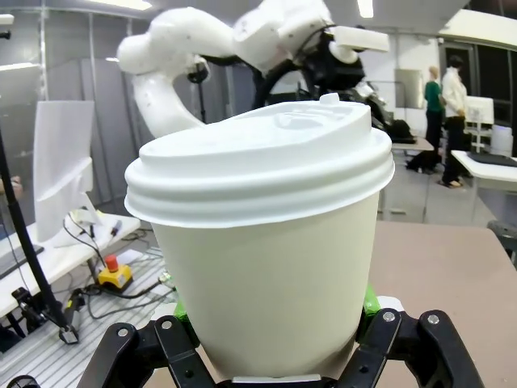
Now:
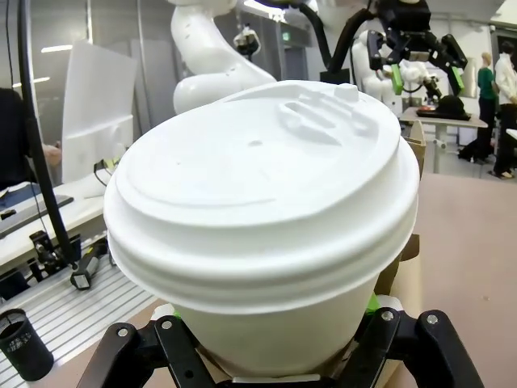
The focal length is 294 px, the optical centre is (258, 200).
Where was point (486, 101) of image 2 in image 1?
[433, 113]
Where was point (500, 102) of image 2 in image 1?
[447, 114]
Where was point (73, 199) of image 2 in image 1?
[43, 248]
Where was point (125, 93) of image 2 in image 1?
[85, 137]
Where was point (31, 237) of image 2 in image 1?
[13, 295]
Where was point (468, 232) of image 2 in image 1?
[406, 285]
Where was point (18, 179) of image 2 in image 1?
out of view
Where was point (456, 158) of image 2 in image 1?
[404, 169]
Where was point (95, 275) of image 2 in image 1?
[80, 328]
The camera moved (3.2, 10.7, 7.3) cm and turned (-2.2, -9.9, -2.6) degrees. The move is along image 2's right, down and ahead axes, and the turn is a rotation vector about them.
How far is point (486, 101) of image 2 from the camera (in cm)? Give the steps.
Same point in image 1: (433, 113)
Lens distortion: too large to triangulate
Depth by eye: about 300.3 cm
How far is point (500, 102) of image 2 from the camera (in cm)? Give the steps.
Same point in image 1: (447, 114)
Lens distortion: too large to triangulate
Depth by eye: about 271.5 cm
